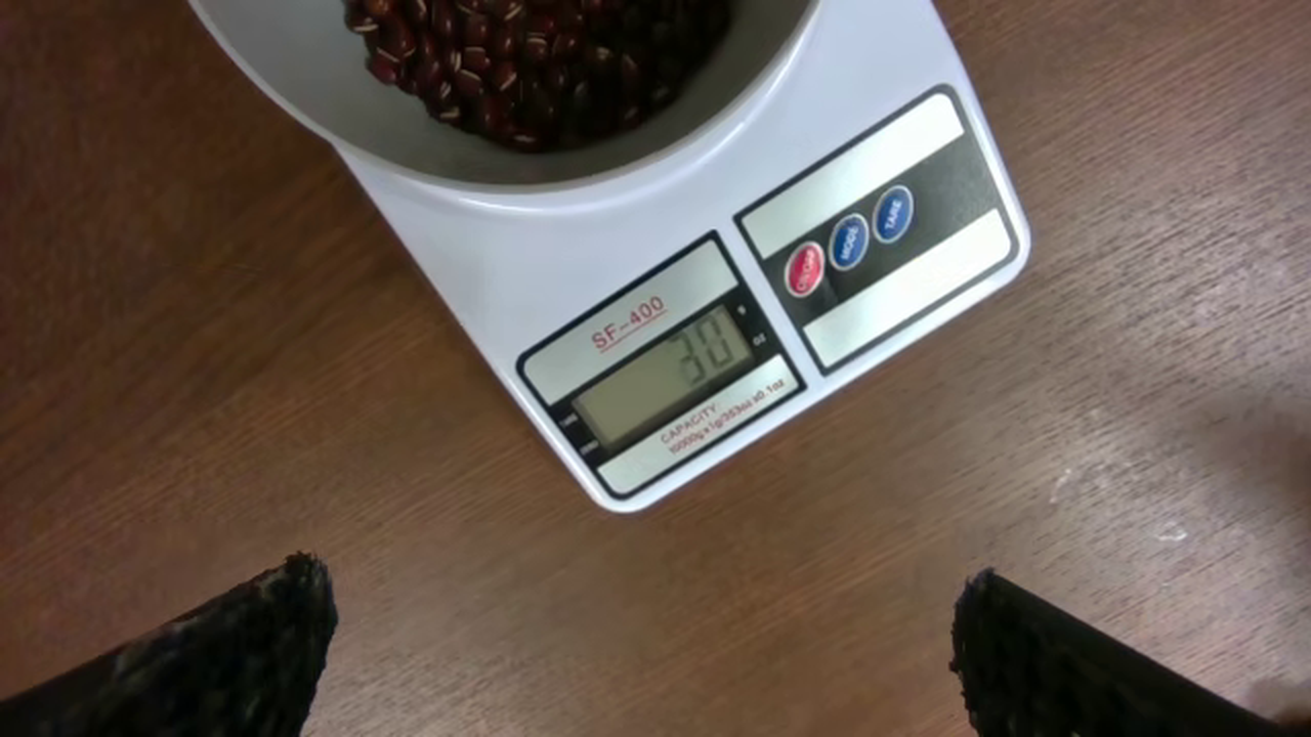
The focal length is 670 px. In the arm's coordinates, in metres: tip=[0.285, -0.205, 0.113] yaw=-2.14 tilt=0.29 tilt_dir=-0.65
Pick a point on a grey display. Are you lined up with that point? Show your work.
Grey display: at (681, 389)
Where the gripper would land: (644, 423)
Gap right in the picture ~ 0.011 m
Gap up in the picture ~ 0.011 m
Picture right, in the arm's axes = (cos(yaw), sin(yaw)) = (cos(-2.14), sin(-2.14)) = (-0.539, -0.842)
Picture up, in the arm's axes = (-sin(yaw), cos(yaw)) = (0.842, -0.539)
Move = gap right * picture right + gap up * picture up = 0.011 * (-0.539, -0.842) + 0.011 * (0.842, -0.539) = (0.003, -0.015) m
Target = tip + move = (0.285, -0.205) + (0.003, -0.015) = (0.288, -0.220) m
Distance to move = sqrt(0.003**2 + (-0.015)**2) = 0.015 m
Lined up (within 0.02 m)? 0.015 < 0.02, so yes
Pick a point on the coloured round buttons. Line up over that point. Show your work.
Coloured round buttons: at (847, 242)
Where the gripper would land: (644, 423)
Gap right in the picture ~ 0.057 m
Gap up in the picture ~ 0.053 m
Picture right, in the arm's axes = (cos(yaw), sin(yaw)) = (cos(-2.14), sin(-2.14)) = (-0.539, -0.842)
Picture up, in the arm's axes = (-sin(yaw), cos(yaw)) = (0.842, -0.539)
Move = gap right * picture right + gap up * picture up = 0.057 * (-0.539, -0.842) + 0.053 * (0.842, -0.539) = (0.014, -0.077) m
Target = tip + move = (0.285, -0.205) + (0.014, -0.077) = (0.299, -0.282) m
Distance to move = sqrt(0.014**2 + (-0.077)**2) = 0.078 m
Lined up to begin with (within 0.02 m)? 0.078 >= 0.02, so no
